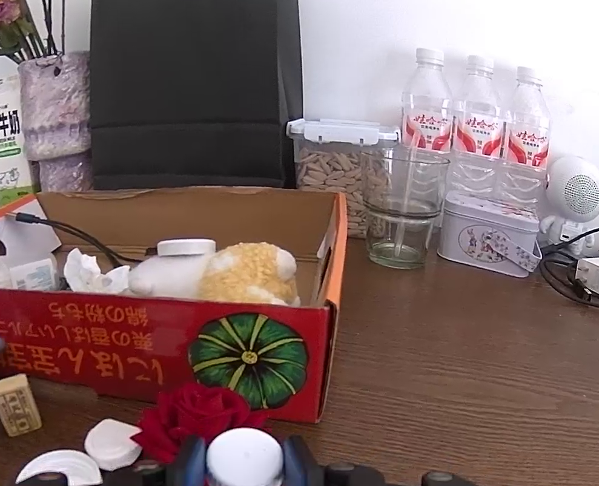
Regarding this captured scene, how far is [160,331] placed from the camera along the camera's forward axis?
8.32 inches

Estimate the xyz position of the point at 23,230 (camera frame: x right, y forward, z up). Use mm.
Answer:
(-284, 408, 26)

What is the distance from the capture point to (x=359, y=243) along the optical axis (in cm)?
50.1

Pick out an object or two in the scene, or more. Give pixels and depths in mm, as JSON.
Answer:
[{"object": "white bottle cap", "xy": [244, 466], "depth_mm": 120}, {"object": "counter", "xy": [485, 417], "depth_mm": 235}, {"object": "red cardboard box", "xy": [97, 339], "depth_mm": 218}]

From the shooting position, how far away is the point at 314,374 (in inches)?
8.37

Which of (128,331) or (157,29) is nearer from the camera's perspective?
(128,331)

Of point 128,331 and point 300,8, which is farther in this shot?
point 300,8

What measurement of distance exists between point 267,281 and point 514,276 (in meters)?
0.306

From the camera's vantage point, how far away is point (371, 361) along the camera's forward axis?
0.286m

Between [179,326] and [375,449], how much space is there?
0.386ft

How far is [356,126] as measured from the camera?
0.480 m

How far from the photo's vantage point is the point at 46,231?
44.3 cm

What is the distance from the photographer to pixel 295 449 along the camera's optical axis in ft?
0.373

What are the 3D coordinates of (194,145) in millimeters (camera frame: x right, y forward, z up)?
(-120, 518, 119)

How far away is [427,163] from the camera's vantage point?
0.421 m

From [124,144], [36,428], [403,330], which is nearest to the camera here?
[36,428]

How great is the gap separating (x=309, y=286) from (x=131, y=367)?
19.3 centimetres

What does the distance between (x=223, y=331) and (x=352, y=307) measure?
0.169 metres
